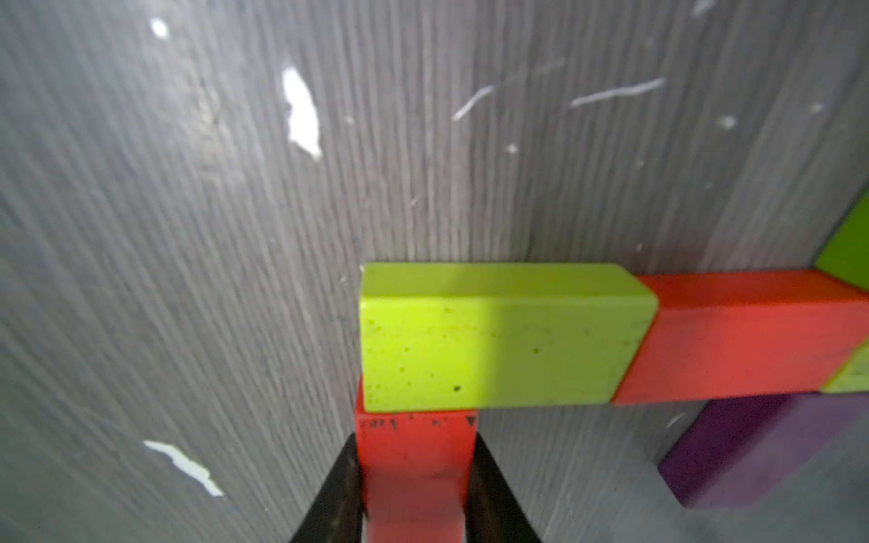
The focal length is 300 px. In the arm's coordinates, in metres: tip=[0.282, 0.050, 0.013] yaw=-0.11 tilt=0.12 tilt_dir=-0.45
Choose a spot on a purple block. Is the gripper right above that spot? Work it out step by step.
Purple block: at (752, 438)
Spot straight below the gripper: (422, 447)
Error right in the image ≈ 0.093 m
Error up in the image ≈ 0.010 m
Image right, in the arm's axes = (cos(yaw), sin(yaw)) = (cos(-0.11), sin(-0.11)) = (0.994, -0.110)
Image up, in the arm's axes = (-sin(yaw), cos(yaw)) = (0.110, 0.994)
Move = error right × image right + error up × image up = 0.093 × (0.994, -0.110) + 0.010 × (0.110, 0.994) = (0.094, 0.000) m
Target = tip + move = (0.282, 0.050) + (0.094, 0.000) = (0.376, 0.050) m
Distance to move = √(0.094² + 0.000²) = 0.094 m
Lined up (within 0.02 m)? 0.094 ≥ 0.02, so no
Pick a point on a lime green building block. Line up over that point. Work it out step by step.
Lime green building block: at (478, 336)
Spot straight below the gripper: (422, 447)
Error right in the image ≈ 0.008 m
Error up in the image ≈ 0.052 m
Image right, in the arm's axes = (cos(yaw), sin(yaw)) = (cos(-0.11), sin(-0.11)) = (0.994, -0.110)
Image up, in the arm's axes = (-sin(yaw), cos(yaw)) = (0.110, 0.994)
Move = error right × image right + error up × image up = 0.008 × (0.994, -0.110) + 0.052 × (0.110, 0.994) = (0.014, 0.051) m
Target = tip + move = (0.282, 0.050) + (0.014, 0.051) = (0.296, 0.101) m
Distance to move = √(0.014² + 0.051²) = 0.053 m
Already lined up (within 0.02 m)? 0.053 ≥ 0.02, so no
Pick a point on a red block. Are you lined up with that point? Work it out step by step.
Red block: at (756, 332)
Spot straight below the gripper: (422, 447)
Error right in the image ≈ 0.068 m
Error up in the image ≈ 0.050 m
Image right, in the arm's axes = (cos(yaw), sin(yaw)) = (cos(-0.11), sin(-0.11)) = (0.994, -0.110)
Image up, in the arm's axes = (-sin(yaw), cos(yaw)) = (0.110, 0.994)
Move = error right × image right + error up × image up = 0.068 × (0.994, -0.110) + 0.050 × (0.110, 0.994) = (0.073, 0.042) m
Target = tip + move = (0.282, 0.050) + (0.073, 0.042) = (0.355, 0.092) m
Distance to move = √(0.073² + 0.042²) = 0.084 m
Lined up (within 0.02 m)? 0.084 ≥ 0.02, so no
